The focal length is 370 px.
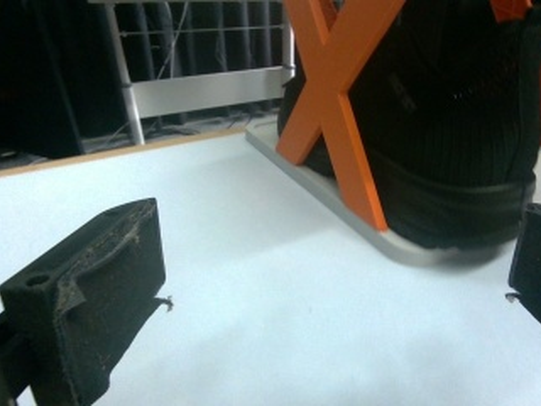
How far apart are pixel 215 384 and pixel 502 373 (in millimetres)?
127

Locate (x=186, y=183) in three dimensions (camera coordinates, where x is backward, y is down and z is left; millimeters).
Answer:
(-316, -16, 69)

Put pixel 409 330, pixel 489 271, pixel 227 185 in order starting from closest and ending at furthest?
1. pixel 409 330
2. pixel 489 271
3. pixel 227 185

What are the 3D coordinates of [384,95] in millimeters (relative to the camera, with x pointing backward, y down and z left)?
(-248, -74, -79)

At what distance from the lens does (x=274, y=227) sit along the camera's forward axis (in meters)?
0.258

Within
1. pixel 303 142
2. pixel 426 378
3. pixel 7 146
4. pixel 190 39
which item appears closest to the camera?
pixel 426 378

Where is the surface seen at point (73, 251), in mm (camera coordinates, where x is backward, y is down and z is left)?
(-70, 9, 36)

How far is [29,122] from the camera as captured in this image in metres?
1.577

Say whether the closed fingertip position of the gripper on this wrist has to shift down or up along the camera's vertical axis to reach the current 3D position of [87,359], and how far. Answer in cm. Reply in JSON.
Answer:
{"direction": "down", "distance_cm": 2.0}

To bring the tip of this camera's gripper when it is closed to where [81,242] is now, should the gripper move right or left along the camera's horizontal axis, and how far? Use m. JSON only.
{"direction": "left", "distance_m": 0.055}

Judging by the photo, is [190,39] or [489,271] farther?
[190,39]

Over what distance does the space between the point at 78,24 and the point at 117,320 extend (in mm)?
1684

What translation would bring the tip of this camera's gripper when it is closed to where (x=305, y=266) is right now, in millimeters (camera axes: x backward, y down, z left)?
(-110, 31, -2)

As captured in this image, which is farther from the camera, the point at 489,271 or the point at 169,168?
the point at 169,168

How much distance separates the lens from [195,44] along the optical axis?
1.969m

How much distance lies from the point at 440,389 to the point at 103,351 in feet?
0.460

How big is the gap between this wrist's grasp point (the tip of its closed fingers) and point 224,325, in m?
0.101

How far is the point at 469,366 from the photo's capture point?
0.519 feet

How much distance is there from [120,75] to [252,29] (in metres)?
0.884

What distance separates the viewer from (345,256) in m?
0.229

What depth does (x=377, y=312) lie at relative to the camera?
0.618 ft

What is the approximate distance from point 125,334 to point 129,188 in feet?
0.821

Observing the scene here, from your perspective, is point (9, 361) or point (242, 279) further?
point (242, 279)

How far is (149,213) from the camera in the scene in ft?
0.289

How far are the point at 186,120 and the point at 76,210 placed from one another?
186.8cm

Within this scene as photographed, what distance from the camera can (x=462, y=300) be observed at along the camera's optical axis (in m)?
0.192

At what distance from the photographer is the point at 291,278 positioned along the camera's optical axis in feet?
0.698
